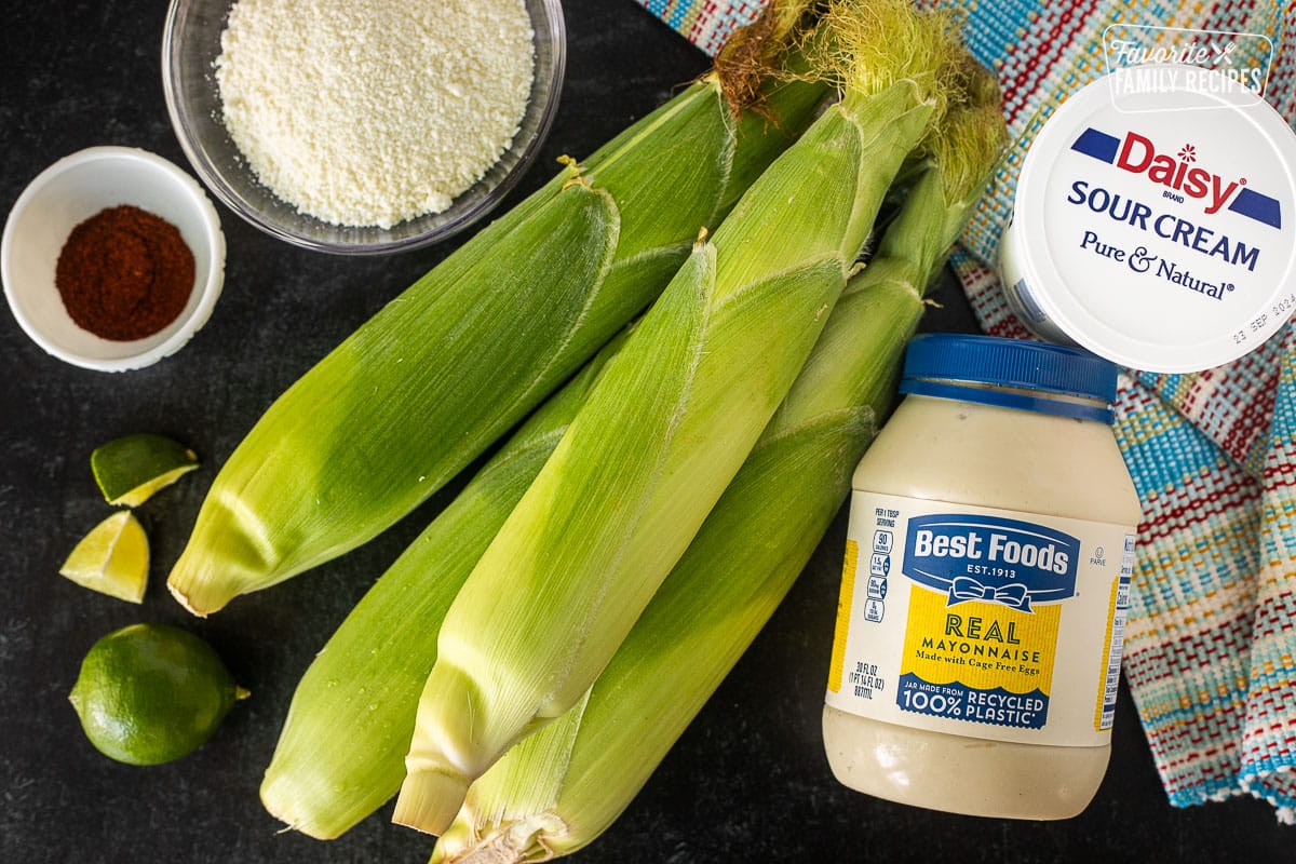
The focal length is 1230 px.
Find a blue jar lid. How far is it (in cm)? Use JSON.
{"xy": [1009, 369], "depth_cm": 42.7}
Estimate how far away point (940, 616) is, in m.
0.422
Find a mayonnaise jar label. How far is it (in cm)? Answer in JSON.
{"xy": [980, 621], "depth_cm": 42.0}
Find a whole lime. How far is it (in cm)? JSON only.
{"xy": [151, 693], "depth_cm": 47.0}
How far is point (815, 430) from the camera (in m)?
0.457
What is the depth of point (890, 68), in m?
0.438
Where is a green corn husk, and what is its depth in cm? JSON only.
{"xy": [396, 644], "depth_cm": 45.2}
